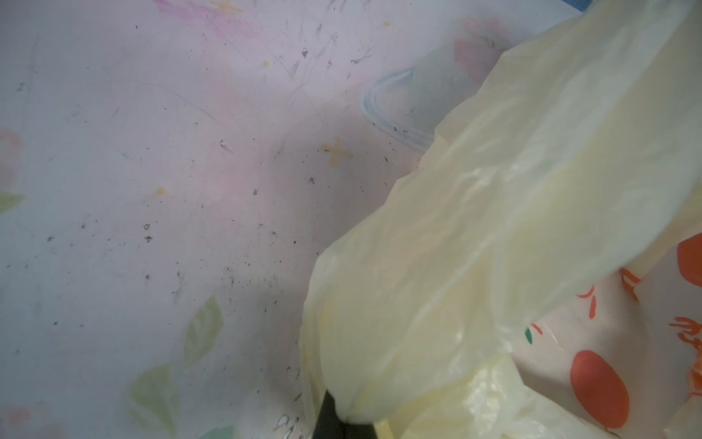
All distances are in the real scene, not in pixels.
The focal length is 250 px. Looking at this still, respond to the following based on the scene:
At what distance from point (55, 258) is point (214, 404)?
0.106m

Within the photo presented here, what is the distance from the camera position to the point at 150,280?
0.131 metres

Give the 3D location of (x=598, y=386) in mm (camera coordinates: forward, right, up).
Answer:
(179, 187, -104)

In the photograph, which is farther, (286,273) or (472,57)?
(472,57)

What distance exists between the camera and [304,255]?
15.6 centimetres

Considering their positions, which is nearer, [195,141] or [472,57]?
[195,141]

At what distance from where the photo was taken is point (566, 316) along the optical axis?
0.195m

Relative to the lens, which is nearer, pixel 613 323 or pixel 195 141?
pixel 195 141

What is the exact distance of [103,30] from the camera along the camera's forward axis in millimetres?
159

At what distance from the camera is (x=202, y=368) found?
0.128m

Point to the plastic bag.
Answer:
(494, 228)

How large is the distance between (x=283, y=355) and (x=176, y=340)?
0.182 feet

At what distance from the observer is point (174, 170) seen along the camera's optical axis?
5.84 inches

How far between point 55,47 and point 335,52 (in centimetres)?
18.0

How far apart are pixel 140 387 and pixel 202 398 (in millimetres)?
29

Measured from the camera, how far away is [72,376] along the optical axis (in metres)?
0.113

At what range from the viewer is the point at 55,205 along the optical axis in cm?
12.8

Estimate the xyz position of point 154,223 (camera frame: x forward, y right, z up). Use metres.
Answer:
(0.138, -0.106, 0.006)
